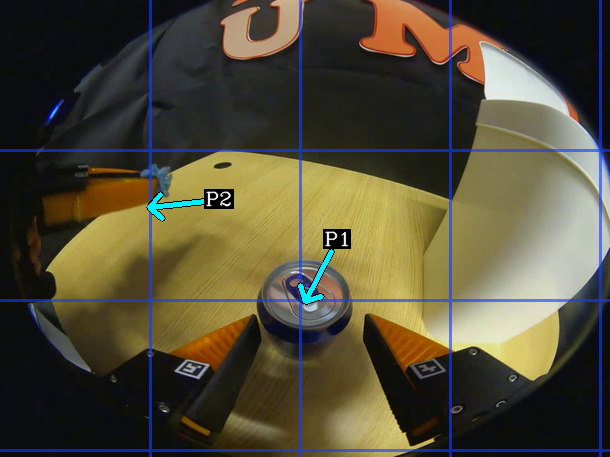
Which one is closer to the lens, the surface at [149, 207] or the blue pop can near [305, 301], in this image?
the blue pop can near [305, 301]
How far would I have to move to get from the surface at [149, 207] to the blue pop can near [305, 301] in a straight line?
48.6 cm
